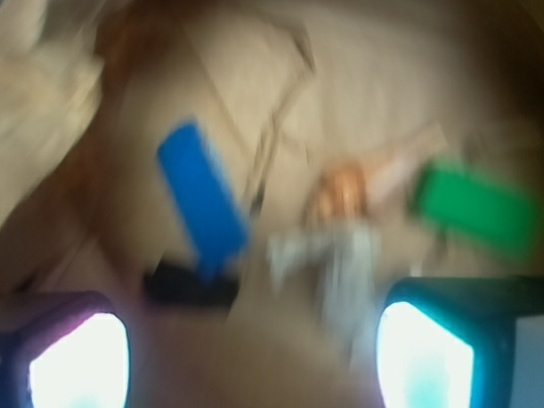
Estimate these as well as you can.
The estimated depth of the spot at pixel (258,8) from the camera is 18 centimeters.
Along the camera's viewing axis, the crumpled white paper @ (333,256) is 19 centimeters out.
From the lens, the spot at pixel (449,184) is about 19 centimeters away.
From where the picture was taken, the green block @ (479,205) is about 19 centimeters away.
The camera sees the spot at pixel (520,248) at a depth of 20 centimeters.
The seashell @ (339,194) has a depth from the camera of 19 centimeters.
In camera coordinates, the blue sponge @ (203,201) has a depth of 19 centimeters.
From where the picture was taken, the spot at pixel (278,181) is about 19 centimeters away.
